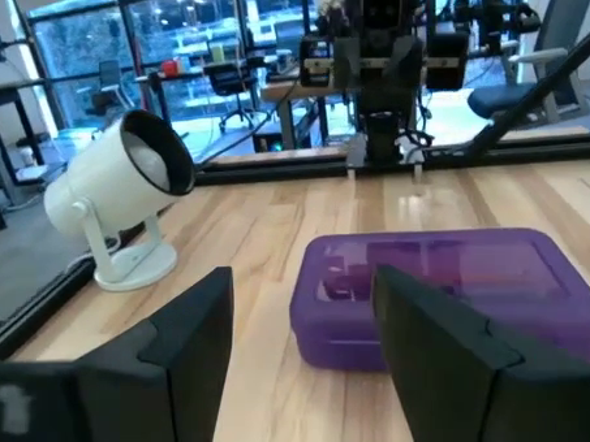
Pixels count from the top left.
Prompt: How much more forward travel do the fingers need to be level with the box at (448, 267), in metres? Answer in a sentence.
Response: The approach depth from the fingertips to the box at (448, 267) is about 0.211 metres.

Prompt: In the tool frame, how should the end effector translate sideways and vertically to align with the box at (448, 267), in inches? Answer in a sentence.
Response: To center the box at (448, 267) on the tool axis, the gripper moves 5.4 inches right and 4.1 inches down.

